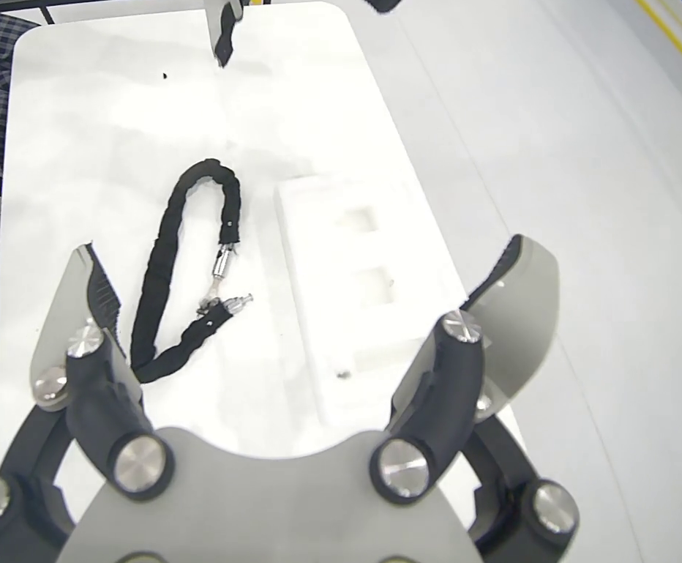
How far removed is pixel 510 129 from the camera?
144.4cm

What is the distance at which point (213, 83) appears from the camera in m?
0.504

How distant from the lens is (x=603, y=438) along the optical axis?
1192 millimetres

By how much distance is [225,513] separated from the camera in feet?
0.188

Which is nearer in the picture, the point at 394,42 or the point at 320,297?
the point at 320,297

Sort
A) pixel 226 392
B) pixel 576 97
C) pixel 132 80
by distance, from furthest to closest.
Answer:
pixel 576 97 → pixel 132 80 → pixel 226 392

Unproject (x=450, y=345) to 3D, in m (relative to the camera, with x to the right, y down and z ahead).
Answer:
(0.024, 0.014, 0.086)

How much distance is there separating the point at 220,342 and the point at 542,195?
1398mm

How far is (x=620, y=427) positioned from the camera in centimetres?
121.4

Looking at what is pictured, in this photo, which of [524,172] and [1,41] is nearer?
[1,41]

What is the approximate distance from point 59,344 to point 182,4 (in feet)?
5.505

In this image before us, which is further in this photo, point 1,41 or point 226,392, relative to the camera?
point 1,41

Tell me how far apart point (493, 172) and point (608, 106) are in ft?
2.639

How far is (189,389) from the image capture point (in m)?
0.407

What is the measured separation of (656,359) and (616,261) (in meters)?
0.351

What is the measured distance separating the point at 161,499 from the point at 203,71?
2.033 ft

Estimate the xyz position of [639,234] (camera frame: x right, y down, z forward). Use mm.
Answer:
(1163, -181, 1450)

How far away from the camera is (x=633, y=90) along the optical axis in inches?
66.54

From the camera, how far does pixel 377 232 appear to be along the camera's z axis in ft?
1.581

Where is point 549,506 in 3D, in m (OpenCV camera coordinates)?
(0.040, 0.043, 0.076)

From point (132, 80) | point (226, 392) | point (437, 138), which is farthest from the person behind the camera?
point (437, 138)

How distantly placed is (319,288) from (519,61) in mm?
1742

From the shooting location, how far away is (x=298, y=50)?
1.818 ft
